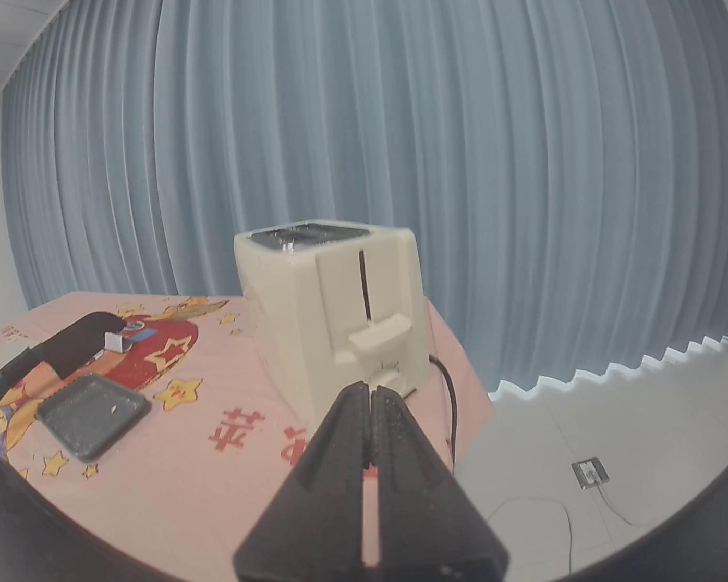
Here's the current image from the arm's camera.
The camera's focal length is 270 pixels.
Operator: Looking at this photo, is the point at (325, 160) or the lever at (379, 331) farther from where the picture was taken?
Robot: The point at (325, 160) is the more distant one.
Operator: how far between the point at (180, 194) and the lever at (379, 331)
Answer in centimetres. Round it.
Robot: approx 123 cm
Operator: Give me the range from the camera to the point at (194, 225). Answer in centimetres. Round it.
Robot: 108 cm or so.
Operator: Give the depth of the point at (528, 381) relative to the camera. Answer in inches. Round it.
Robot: Somewhere near 43 in.
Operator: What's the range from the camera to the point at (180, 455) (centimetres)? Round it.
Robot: The point at (180, 455) sits about 20 cm away.
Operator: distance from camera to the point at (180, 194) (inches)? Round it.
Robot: Close to 40 in.
